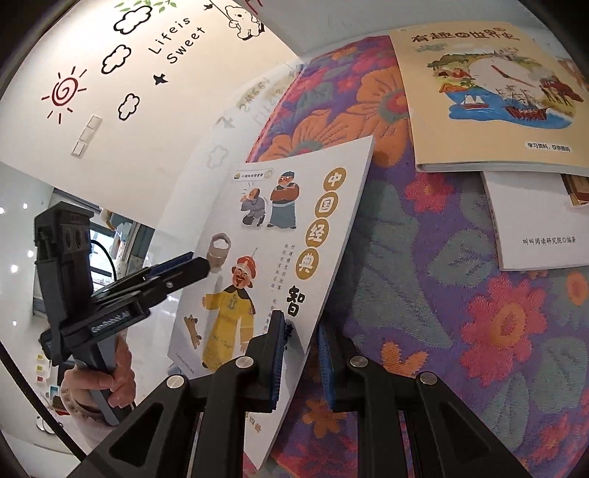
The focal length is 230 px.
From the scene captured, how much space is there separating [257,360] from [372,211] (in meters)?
0.097

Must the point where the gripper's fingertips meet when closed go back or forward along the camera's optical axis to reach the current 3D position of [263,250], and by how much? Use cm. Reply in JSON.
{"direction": "forward", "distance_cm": 2.9}

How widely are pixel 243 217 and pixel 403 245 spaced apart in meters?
0.133

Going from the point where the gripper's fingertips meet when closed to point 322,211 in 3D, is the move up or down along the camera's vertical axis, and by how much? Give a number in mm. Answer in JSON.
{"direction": "up", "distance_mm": 66}

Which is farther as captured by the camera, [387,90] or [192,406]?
[387,90]

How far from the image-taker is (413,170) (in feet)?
0.364

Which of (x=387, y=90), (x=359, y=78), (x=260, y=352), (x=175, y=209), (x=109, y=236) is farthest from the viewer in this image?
(x=109, y=236)

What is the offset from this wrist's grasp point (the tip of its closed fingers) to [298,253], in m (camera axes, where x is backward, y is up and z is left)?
(-0.007, 0.041, 0.000)

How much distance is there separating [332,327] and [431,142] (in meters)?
0.110

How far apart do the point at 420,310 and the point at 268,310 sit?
88mm

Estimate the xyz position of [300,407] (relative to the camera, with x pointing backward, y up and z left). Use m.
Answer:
(-0.109, -0.083, -0.002)

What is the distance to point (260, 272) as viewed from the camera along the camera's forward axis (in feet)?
0.503

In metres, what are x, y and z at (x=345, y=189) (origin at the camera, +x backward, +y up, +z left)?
(-0.128, 0.042, -0.029)

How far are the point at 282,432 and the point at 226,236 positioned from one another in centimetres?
16.3

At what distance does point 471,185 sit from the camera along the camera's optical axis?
0.285 feet

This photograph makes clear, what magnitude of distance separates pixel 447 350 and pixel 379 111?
164 mm

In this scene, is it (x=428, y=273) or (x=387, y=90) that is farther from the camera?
(x=387, y=90)

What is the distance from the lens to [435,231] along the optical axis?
0.095m

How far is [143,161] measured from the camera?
1004 mm

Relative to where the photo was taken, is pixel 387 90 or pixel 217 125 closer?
pixel 387 90

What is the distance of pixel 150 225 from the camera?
116.5 cm

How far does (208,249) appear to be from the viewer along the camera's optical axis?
207 mm

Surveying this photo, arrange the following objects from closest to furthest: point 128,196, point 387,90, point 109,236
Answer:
point 387,90 < point 128,196 < point 109,236

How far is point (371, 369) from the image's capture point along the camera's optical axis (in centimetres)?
7.1

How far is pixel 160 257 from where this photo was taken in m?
0.376

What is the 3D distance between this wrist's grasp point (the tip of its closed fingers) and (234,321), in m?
0.055

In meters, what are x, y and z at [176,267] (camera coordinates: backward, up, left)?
(-0.164, -0.005, 0.097)
